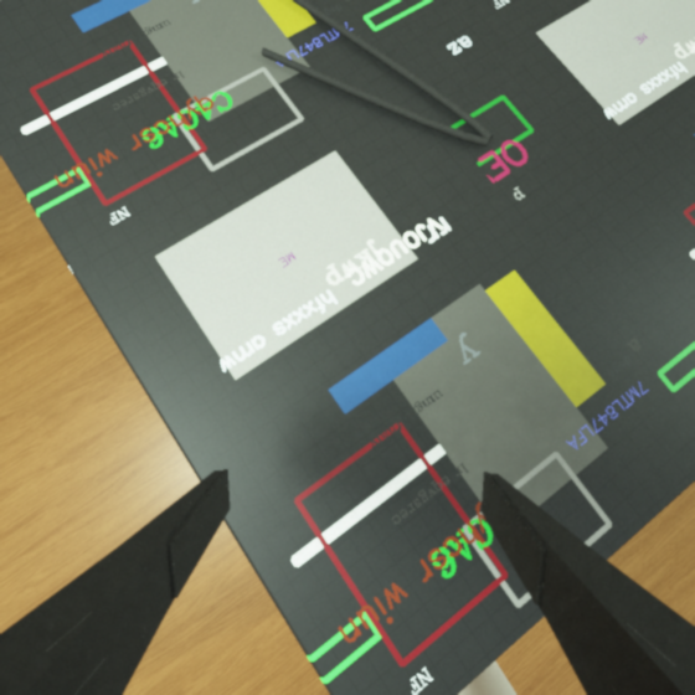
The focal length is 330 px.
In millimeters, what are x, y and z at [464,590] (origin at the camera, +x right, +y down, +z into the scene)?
(46, 94, 129)

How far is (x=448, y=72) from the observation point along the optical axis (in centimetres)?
16.9

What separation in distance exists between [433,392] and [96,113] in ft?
0.666

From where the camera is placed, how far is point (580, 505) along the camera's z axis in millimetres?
136

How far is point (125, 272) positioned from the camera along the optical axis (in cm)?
14.4

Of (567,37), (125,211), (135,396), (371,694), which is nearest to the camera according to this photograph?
(371,694)

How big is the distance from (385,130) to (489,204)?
62 mm

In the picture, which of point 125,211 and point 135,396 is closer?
point 125,211

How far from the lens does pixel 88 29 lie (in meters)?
0.164

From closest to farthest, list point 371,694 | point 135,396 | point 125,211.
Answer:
point 371,694
point 125,211
point 135,396

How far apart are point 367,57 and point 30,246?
1.064 m

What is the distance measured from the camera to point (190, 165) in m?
0.154

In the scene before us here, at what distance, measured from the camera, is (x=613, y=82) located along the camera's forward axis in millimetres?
172

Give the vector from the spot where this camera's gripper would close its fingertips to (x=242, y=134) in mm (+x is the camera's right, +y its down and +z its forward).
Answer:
(-52, -146, 54)

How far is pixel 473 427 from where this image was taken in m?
0.139

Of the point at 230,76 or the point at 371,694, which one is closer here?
the point at 371,694

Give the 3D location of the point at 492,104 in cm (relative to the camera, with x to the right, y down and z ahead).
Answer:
(7.3, -12.2, 16.6)

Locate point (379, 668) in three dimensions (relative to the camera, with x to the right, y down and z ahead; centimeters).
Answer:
(1.2, 11.9, 12.3)

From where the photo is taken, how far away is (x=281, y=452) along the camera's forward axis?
0.441ft

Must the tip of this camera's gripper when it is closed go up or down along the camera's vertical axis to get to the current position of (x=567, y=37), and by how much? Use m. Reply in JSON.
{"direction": "up", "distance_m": 0.209}

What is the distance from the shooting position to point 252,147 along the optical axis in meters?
0.157

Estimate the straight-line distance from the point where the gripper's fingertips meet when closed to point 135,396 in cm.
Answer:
85.8

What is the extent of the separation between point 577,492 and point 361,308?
118mm

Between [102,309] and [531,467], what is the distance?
0.632 feet

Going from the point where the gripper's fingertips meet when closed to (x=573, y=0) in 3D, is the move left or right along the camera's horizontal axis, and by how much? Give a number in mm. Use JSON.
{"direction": "right", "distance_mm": 121}

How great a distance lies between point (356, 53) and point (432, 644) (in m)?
0.266
